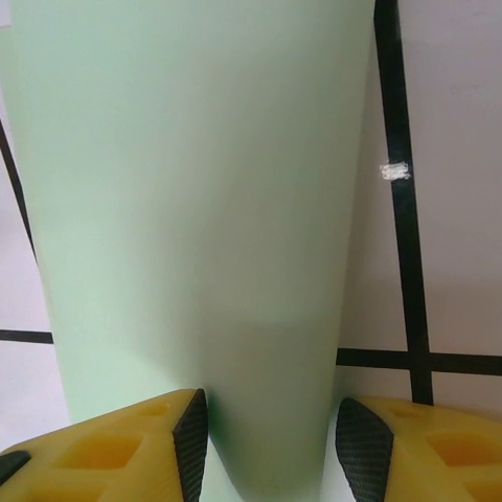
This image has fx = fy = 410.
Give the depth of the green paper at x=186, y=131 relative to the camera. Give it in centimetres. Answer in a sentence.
The range from the camera to the green paper is 8.0 cm.
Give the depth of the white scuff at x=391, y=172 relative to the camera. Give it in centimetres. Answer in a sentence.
The range from the camera to the white scuff at x=391, y=172 is 6.6 cm.
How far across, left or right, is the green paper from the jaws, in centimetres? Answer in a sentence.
The side offset from the fingertips to the green paper works out to 1.9 cm to the left.
